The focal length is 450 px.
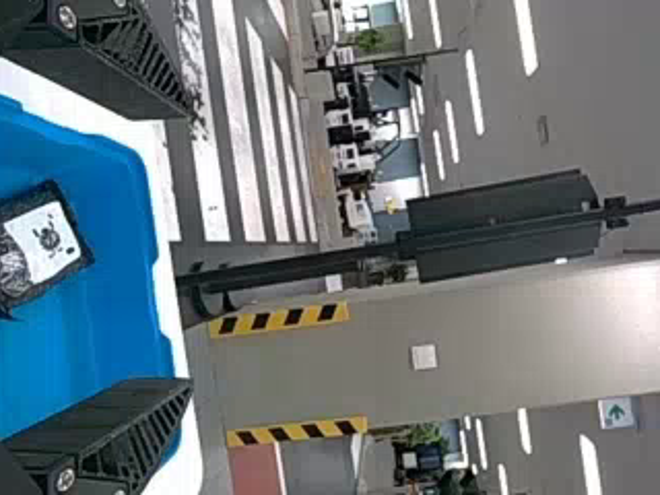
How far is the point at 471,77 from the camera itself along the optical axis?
6551mm

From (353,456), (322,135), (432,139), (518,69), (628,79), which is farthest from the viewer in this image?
(432,139)

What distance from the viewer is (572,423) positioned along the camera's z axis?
430.8 centimetres

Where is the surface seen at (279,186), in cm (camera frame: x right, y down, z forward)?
(-50.5, -62.0, 459.6)

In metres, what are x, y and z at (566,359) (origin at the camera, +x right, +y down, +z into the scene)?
(1.252, 0.596, 2.292)

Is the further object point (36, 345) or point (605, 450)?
point (605, 450)

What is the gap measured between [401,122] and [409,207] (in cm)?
799.6

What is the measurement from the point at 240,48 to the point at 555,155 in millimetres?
2991

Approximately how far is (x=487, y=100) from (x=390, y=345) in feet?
15.705

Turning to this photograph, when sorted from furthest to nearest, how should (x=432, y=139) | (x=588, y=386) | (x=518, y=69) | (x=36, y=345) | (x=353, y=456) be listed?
(x=432, y=139), (x=353, y=456), (x=518, y=69), (x=588, y=386), (x=36, y=345)

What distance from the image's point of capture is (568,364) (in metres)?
2.291

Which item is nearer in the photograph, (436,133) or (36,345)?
(36,345)

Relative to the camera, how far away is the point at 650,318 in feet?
7.328

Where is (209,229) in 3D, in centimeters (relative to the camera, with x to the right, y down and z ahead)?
(-72.9, -10.8, 277.8)

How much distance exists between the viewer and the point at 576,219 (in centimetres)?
157.5

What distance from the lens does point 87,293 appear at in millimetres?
481

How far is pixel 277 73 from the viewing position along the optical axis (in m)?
5.420

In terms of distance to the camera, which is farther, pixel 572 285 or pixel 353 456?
pixel 353 456

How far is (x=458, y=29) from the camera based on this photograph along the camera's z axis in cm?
678.1

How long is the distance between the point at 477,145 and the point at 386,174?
268.5cm

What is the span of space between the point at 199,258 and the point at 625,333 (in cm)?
235.5

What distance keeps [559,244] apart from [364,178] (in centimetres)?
774.7

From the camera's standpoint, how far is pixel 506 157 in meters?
5.542
